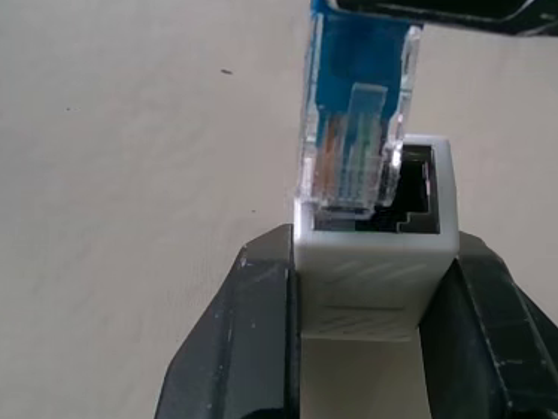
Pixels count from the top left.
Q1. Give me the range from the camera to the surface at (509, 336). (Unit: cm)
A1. About 6.6 cm.

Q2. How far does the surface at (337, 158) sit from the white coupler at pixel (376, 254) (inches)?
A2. About 0.5 in.

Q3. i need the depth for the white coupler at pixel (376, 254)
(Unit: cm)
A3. About 7.5 cm.

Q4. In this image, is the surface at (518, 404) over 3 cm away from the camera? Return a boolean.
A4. True

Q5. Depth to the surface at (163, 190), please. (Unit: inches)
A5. About 4.4 in.

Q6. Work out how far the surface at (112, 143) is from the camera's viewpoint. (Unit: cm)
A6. About 11.5 cm.

